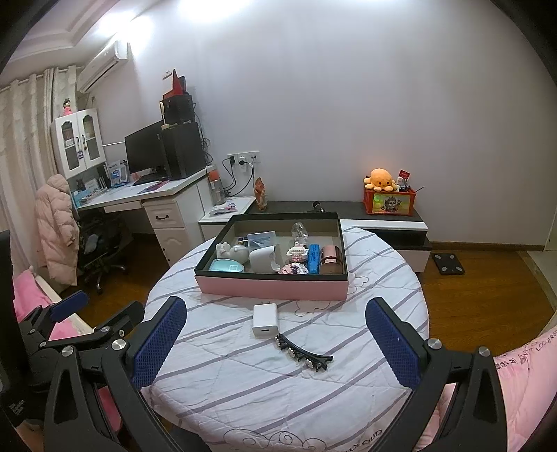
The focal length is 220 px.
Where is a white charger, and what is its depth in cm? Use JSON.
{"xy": [265, 319], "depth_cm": 31.8}
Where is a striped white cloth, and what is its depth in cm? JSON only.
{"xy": [225, 385], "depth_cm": 23.9}
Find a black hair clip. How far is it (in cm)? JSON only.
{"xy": [314, 361], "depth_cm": 25.4}
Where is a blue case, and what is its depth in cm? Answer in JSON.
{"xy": [314, 255], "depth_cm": 44.4}
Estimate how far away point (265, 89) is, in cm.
118.0
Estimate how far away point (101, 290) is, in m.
1.439
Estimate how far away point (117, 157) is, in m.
1.734
